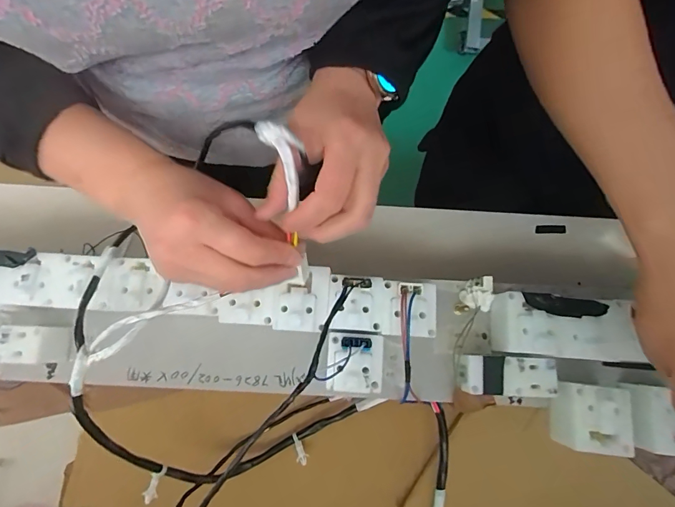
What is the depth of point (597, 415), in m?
0.300
